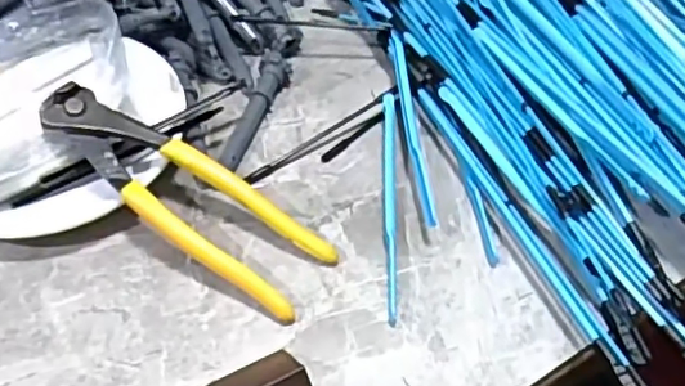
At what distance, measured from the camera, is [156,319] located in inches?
14.58

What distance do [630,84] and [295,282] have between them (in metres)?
0.216

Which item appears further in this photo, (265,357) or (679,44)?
(679,44)

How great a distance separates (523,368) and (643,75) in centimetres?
18.0

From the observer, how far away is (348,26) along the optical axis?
1.677ft

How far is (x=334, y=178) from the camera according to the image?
0.427 m

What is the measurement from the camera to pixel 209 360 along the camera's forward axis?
0.356 m

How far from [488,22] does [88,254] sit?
267 mm

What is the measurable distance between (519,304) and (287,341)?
11.8cm

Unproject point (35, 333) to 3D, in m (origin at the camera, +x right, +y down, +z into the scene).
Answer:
(-0.150, 0.069, 0.366)

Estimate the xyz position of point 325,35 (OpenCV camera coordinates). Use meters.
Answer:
(-0.012, -0.106, 0.505)

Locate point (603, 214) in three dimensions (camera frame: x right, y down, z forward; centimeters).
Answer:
(13.5, 1.1, 38.8)

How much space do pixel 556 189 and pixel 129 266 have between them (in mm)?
229

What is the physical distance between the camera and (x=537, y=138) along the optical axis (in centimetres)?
41.5

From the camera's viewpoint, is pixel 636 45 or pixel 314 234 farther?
pixel 636 45

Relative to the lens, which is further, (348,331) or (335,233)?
(335,233)

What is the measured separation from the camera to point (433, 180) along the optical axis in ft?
1.409

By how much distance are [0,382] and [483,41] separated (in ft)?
1.043

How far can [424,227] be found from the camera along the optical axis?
40.5 centimetres

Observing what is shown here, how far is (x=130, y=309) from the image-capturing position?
374 mm

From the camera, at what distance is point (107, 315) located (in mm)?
372
